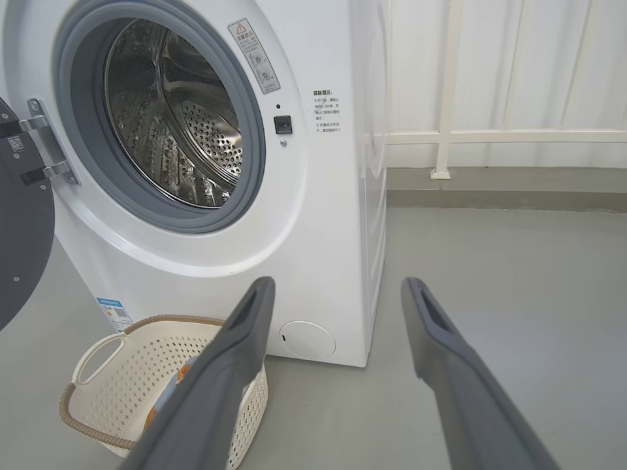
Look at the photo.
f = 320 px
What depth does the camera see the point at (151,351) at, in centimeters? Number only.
59.9
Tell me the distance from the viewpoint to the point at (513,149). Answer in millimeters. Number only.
1126
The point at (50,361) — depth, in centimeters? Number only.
70.6
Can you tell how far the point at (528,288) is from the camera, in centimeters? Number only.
72.3
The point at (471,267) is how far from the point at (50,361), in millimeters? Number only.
1005
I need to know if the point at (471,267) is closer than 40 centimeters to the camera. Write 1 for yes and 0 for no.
0
